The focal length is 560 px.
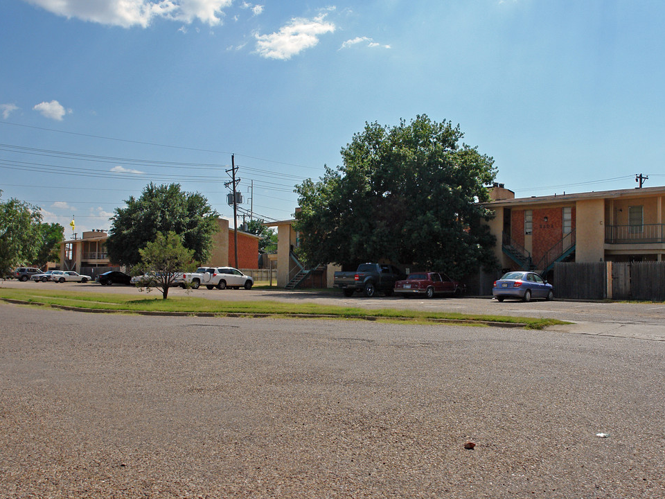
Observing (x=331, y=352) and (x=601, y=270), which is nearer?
(x=331, y=352)

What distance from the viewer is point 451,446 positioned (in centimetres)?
439

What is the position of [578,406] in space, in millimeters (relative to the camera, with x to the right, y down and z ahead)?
(2449, 1560, 5522)

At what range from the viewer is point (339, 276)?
3204 cm

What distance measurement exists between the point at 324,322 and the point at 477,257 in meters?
20.4

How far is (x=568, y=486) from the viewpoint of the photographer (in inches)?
143

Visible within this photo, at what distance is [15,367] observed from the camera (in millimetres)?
7974

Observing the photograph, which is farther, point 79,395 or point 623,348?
point 623,348

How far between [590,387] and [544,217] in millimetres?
28732

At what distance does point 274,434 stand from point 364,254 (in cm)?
3066

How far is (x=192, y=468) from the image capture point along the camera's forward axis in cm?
400

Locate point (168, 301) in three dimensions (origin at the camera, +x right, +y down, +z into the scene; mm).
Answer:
(-6258, 1975, 21899)

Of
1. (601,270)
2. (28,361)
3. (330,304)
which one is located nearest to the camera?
(28,361)

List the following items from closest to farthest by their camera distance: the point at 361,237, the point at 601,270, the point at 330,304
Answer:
the point at 330,304
the point at 601,270
the point at 361,237

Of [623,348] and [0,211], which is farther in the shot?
[0,211]

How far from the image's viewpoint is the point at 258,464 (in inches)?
161

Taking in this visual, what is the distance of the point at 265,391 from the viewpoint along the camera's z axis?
6321mm

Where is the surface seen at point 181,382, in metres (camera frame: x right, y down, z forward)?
(-1.82, 1.61, 6.92)

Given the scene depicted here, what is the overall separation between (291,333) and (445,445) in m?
7.72

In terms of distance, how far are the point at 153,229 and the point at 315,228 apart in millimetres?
21731

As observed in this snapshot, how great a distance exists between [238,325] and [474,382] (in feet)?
27.3

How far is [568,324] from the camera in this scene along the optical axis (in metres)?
13.8

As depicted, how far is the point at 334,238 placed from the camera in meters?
36.6
